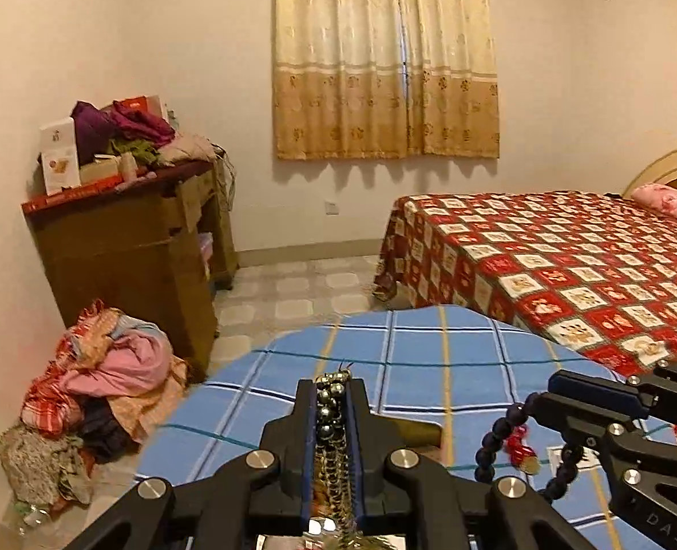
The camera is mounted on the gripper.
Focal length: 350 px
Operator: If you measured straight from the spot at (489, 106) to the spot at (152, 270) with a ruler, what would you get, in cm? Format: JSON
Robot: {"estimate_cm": 222}
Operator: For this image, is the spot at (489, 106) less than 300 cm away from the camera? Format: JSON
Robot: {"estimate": true}
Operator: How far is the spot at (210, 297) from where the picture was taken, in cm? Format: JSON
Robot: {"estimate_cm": 148}
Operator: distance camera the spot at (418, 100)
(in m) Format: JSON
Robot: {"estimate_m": 1.98}
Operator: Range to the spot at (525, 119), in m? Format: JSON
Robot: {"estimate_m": 2.12}
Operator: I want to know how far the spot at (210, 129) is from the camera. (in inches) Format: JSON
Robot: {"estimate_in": 77}
